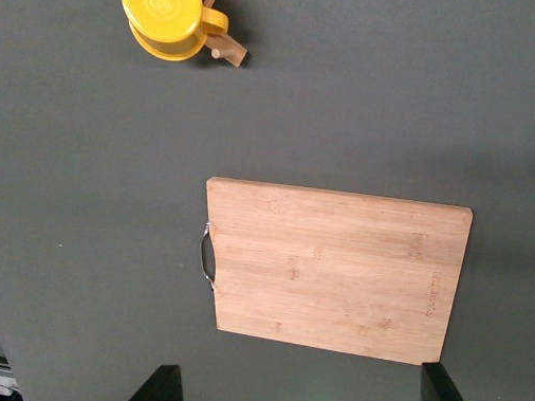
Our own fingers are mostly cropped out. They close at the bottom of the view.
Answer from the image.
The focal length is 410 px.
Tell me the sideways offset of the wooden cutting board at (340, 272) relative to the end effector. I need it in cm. 2.6 cm right
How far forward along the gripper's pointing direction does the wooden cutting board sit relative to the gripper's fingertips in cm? 37.6 cm
